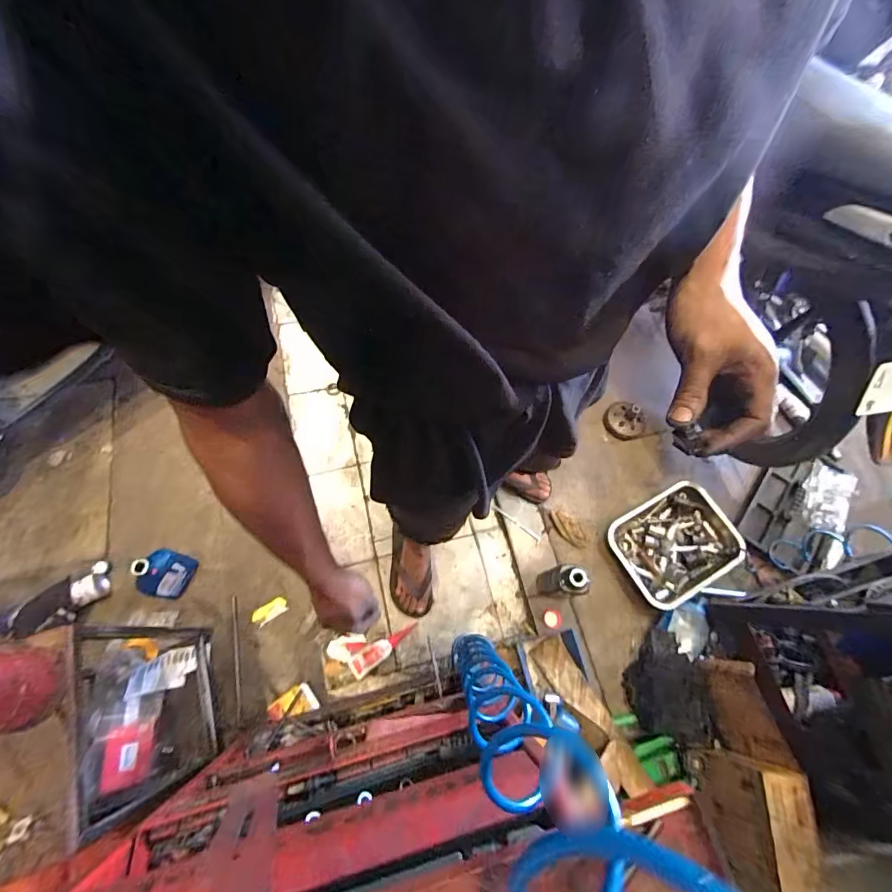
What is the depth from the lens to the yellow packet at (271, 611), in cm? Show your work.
Edge pixels: (251, 622), (287, 601)
True size across the line of sight ≈ 11.3 cm
Apparent size = √((287 − 251)² + (622 − 601)²) = 42 px
Focal length ≈ 430 px
Depth = focal length × true size ÷ apparent size = 430 × 11.3 ÷ 42 = 115.7 cm
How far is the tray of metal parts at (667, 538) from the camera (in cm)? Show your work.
Edge pixels: (628, 576), (722, 511)
True size across the line of sight ≈ 32.2 cm
Apparent size = √((722 − 628)² + (576 − 511)²) = 114 px
Depth = focal length × true size ÷ apparent size = 430 × 32.2 ÷ 114 = 121.5 cm
